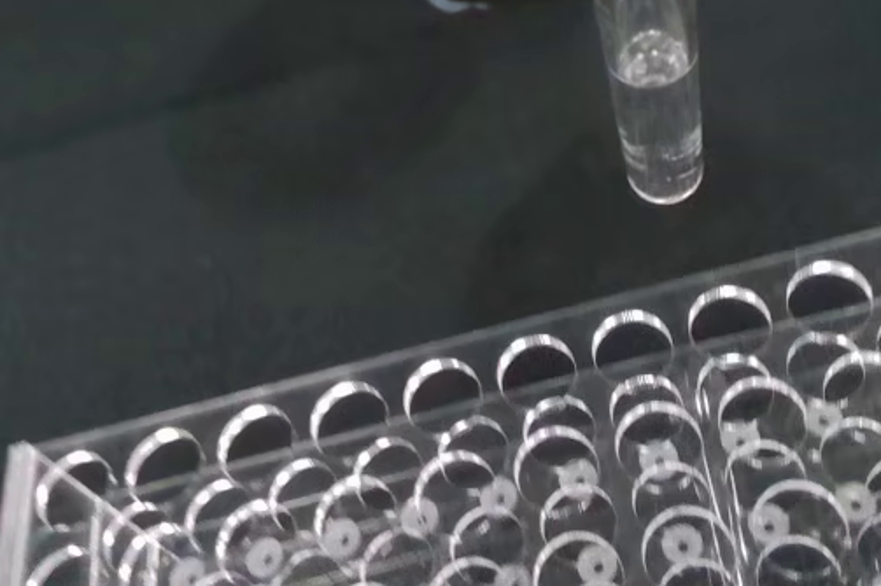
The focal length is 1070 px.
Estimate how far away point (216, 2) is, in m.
0.48
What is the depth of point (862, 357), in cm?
30.2
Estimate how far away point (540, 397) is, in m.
0.32
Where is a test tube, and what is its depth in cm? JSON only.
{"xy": [645, 4], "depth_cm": 27.9}
